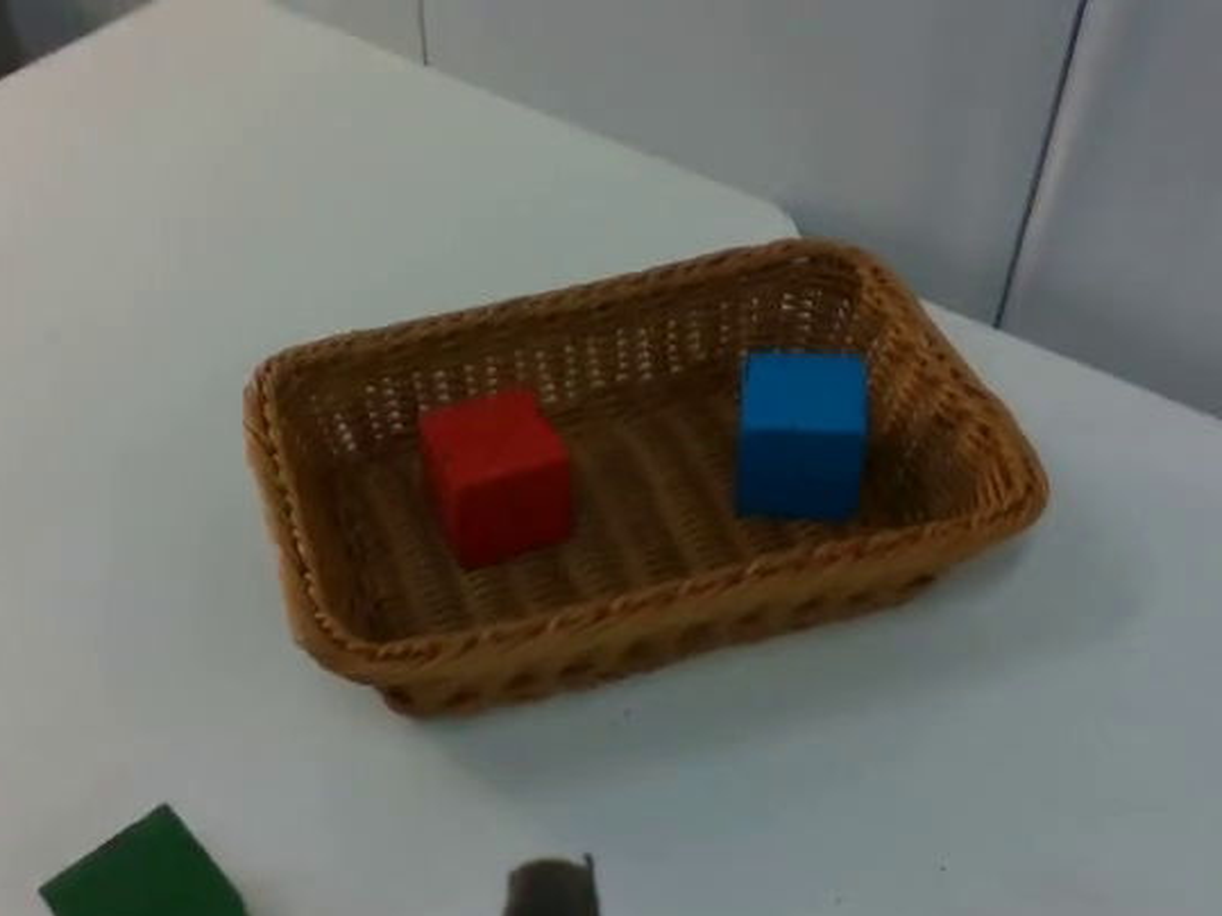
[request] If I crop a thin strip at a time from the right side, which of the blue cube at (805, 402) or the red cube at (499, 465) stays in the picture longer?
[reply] the red cube
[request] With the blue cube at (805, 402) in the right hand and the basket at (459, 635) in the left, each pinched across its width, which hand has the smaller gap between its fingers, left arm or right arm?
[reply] right arm
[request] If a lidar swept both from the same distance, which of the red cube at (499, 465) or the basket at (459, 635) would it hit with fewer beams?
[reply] the red cube
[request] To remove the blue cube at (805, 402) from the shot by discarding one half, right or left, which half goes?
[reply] right
